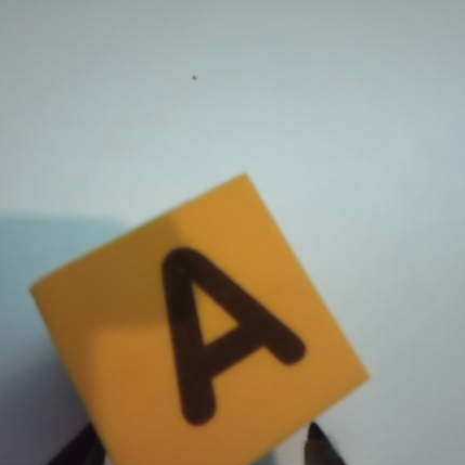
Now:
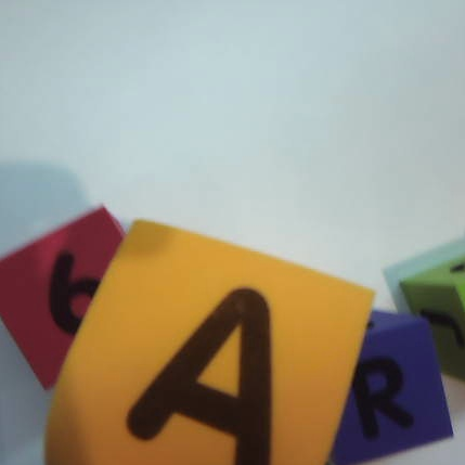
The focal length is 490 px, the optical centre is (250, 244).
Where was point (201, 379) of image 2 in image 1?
moved
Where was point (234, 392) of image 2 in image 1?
moved
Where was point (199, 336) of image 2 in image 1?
moved
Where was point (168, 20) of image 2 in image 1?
[155, 142]
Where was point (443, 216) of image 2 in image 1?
out of view
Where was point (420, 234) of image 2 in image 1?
out of view
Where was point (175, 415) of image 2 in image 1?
moved
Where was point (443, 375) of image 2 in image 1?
out of view
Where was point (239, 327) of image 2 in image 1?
moved
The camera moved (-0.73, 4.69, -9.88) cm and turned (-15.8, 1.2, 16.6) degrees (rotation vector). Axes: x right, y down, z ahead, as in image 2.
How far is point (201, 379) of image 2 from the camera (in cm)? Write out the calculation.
Same point in image 1: it moved, so can't triangulate
Estimated depth ≈ 8.3 cm
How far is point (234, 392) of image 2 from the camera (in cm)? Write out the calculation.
Same point in image 1: it moved, so can't triangulate
Estimated depth ≈ 8.3 cm
